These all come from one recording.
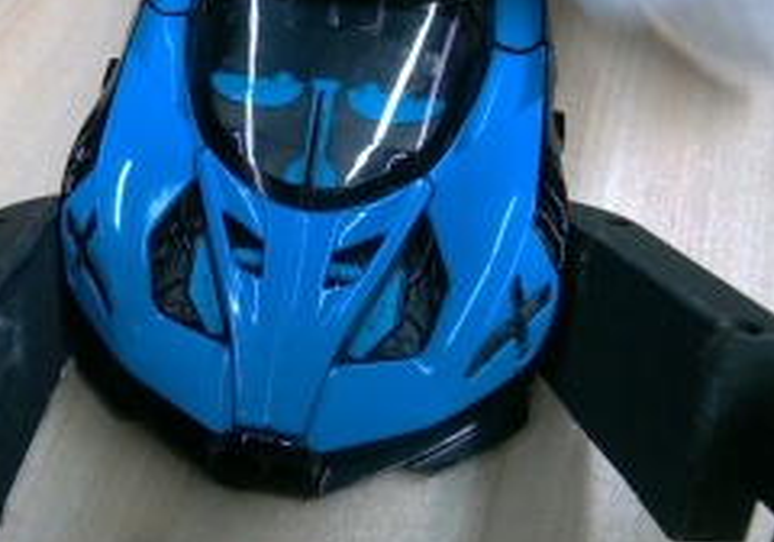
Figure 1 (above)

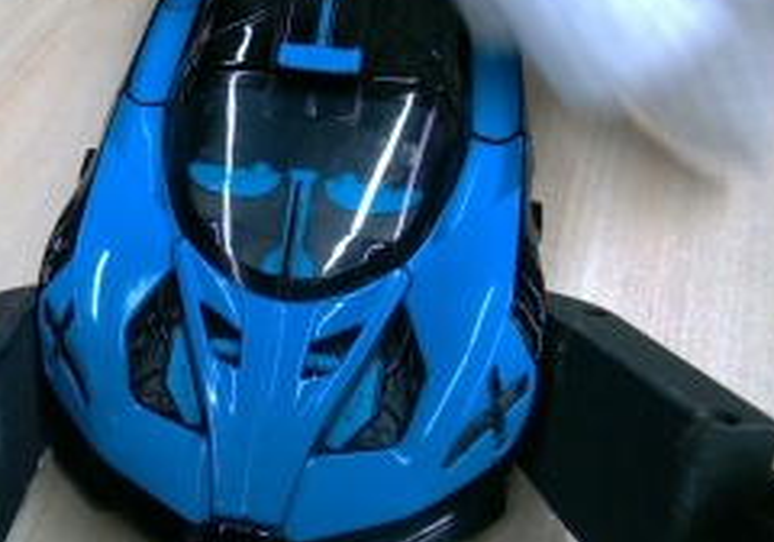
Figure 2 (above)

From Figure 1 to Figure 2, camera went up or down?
Up.

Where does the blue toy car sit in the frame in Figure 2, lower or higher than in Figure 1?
Lower.

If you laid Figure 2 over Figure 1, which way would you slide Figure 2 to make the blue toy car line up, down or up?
Up.

